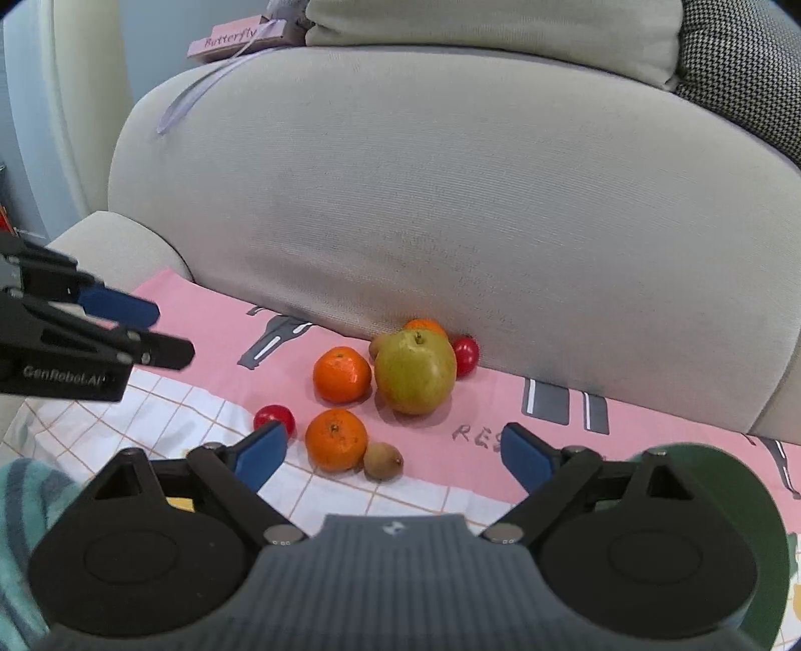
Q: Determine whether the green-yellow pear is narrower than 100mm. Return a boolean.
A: true
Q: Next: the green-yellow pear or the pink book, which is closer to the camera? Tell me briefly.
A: The closer one is the green-yellow pear.
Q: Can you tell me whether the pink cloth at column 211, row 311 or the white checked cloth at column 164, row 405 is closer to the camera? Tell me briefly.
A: the white checked cloth
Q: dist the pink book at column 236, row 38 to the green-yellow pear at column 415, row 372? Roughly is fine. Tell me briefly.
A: Roughly 489mm in a straight line.
